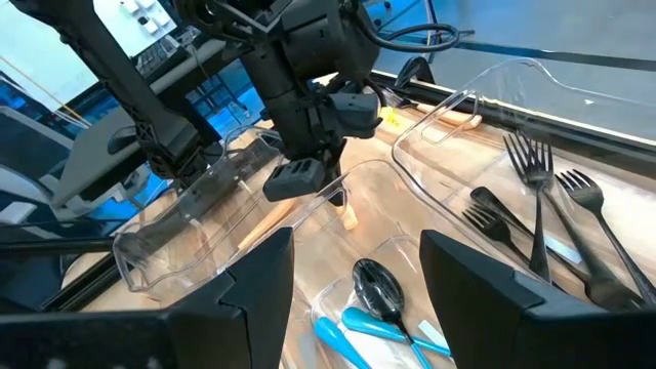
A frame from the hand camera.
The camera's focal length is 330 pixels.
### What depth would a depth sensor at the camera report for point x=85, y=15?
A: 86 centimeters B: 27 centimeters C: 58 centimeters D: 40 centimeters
D: 40 centimeters

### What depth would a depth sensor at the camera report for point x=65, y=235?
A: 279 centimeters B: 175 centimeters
B: 175 centimeters

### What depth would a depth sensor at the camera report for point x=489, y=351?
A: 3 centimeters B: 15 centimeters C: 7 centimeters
C: 7 centimeters

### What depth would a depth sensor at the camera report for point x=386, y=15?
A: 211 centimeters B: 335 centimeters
B: 335 centimeters

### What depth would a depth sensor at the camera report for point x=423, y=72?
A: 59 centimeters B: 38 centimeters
A: 59 centimeters

